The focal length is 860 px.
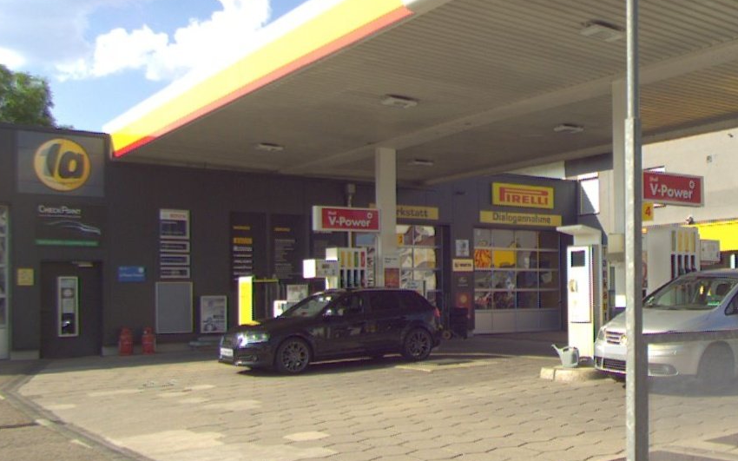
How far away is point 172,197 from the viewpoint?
2271 cm

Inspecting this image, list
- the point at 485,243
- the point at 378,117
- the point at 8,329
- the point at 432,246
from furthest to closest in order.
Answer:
the point at 485,243
the point at 432,246
the point at 8,329
the point at 378,117

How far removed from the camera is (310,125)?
1865cm

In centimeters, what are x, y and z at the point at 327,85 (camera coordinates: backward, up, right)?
(-1522, 237, -65)

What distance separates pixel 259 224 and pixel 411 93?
911 centimetres

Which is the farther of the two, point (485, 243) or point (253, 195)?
point (485, 243)

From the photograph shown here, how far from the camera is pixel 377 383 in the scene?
1276 cm

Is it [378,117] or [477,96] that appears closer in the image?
[477,96]

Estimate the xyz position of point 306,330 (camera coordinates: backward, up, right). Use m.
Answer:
(-15.46, -1.69, -1.04)

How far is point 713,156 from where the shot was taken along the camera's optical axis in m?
24.5

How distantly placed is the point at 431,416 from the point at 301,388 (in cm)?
378

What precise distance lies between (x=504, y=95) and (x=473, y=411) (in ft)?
24.0

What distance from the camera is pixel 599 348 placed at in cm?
1090

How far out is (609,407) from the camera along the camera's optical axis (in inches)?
368

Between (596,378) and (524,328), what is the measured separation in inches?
671

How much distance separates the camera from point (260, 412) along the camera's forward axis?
10.6 metres

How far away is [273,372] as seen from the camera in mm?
15099

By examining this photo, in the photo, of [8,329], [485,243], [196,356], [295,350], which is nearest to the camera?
[295,350]

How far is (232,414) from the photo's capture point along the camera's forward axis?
34.6 ft

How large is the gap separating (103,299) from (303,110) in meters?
7.68

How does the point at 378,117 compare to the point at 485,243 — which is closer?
the point at 378,117

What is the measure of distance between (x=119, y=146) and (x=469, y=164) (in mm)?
8895

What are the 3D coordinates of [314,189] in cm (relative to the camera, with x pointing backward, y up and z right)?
(-2460, 107, -142)
